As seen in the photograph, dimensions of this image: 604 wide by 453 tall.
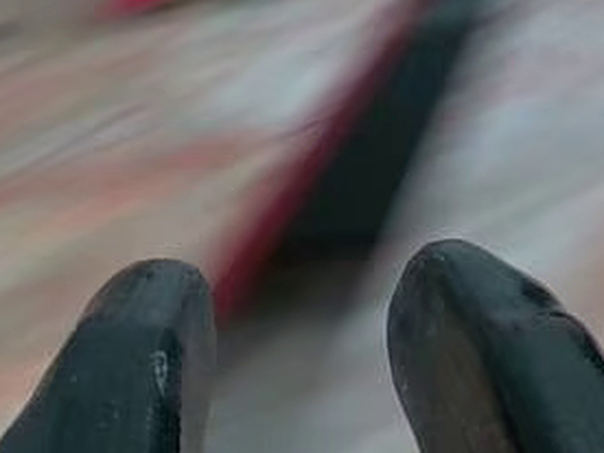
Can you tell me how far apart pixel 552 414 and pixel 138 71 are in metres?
0.777

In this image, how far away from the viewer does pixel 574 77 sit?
0.509m

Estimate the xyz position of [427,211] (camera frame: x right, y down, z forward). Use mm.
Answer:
(57, -7, 412)

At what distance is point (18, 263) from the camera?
486 mm

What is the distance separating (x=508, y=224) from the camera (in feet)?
1.266

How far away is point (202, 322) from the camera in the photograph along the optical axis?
91mm

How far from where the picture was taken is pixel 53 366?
0.078 m

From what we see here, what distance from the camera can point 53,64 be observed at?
889mm

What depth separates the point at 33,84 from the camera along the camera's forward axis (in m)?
0.852

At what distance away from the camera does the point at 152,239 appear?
469 mm

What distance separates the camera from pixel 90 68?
84.7cm

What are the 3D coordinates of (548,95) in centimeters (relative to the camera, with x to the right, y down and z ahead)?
(13.4, -7.2, 49.5)

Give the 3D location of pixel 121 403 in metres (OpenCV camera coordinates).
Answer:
(-0.013, 0.013, 0.065)
